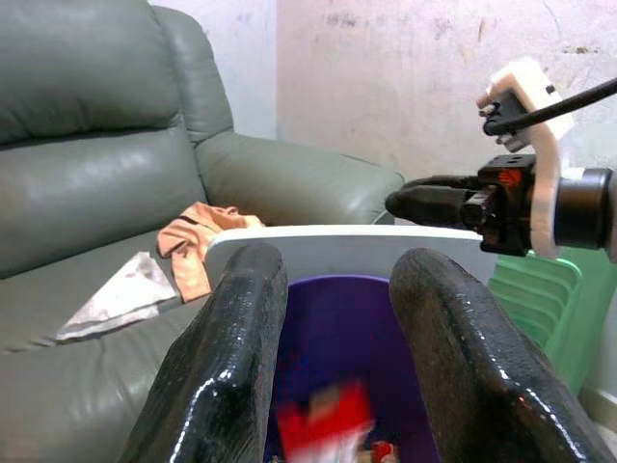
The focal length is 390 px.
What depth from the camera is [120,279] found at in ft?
2.50

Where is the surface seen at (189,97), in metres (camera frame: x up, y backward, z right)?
(0.362, -1.062, -0.330)

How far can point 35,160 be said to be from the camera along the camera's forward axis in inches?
33.75

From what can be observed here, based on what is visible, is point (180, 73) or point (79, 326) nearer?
point (79, 326)

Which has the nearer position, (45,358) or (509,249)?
(509,249)

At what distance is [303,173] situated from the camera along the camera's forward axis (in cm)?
89.3

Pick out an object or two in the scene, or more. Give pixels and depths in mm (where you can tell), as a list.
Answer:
- bin (338,318)
- falling wrapper (324,422): 531 mm

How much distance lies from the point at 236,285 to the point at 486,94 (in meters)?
0.21

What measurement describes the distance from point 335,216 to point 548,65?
1.913ft

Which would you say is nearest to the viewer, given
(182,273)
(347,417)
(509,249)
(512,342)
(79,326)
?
(512,342)

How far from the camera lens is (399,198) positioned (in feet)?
0.97

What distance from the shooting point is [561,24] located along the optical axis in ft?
2.67

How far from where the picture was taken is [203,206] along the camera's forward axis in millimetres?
945

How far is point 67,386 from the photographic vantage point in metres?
0.53

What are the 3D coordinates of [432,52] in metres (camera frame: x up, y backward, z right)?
(0.478, -1.041, 0.330)

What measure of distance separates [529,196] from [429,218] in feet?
0.21

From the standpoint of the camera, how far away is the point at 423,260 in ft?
0.30

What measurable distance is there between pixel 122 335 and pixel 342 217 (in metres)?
0.45
